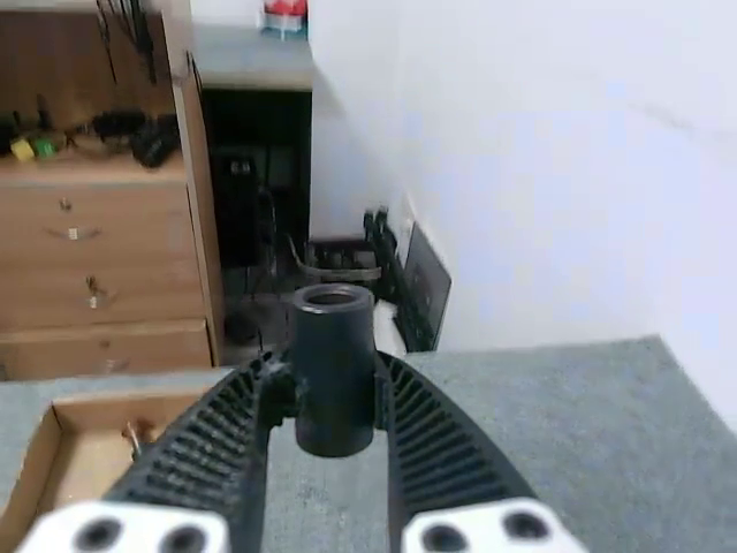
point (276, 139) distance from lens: 1.541 m
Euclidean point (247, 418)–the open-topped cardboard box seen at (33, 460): 0.417 m
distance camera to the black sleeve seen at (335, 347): 0.115 m
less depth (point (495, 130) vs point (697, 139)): point (697, 139)
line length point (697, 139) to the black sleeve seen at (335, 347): 0.522 m
